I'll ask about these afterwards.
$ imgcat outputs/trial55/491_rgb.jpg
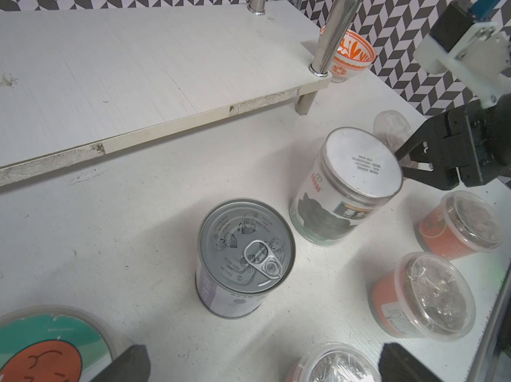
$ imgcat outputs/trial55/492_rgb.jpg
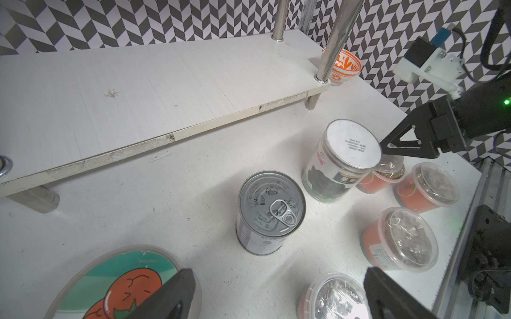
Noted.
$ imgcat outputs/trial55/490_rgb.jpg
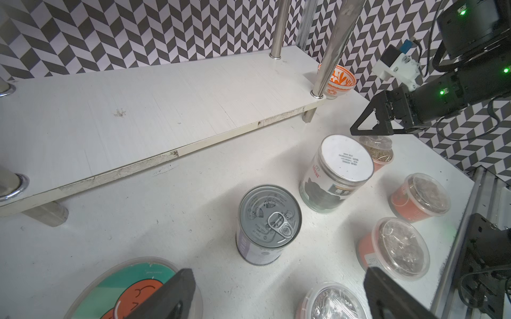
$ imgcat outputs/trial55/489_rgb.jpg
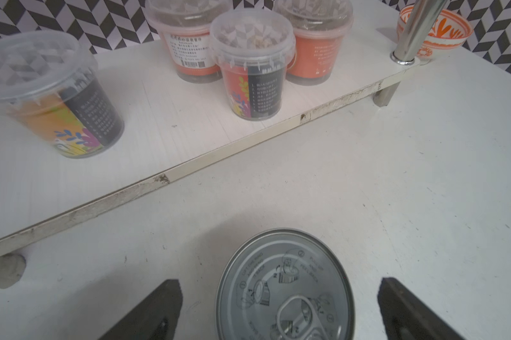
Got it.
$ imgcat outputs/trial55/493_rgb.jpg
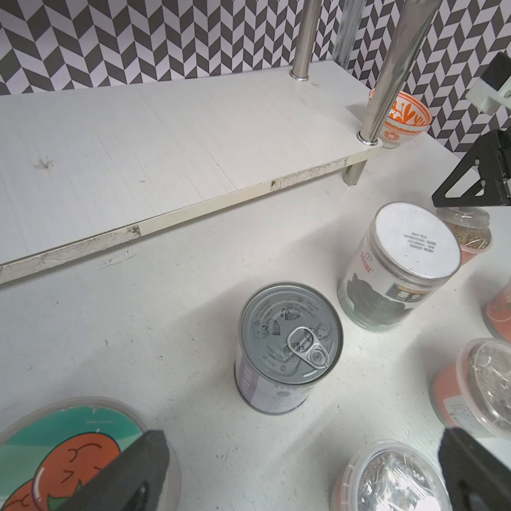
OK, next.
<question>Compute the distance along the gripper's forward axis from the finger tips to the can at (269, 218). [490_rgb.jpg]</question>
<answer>approximately 9.5 cm</answer>
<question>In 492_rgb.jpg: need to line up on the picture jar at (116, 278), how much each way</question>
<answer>left: 11.0 cm; down: 3.6 cm</answer>
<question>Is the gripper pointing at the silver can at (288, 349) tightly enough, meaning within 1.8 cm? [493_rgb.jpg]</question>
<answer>no</answer>
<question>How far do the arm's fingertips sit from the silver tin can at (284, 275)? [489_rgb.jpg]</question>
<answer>approximately 3.0 cm</answer>
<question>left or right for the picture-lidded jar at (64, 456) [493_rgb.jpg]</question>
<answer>left</answer>
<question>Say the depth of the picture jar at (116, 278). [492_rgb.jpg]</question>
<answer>approximately 12.8 cm</answer>
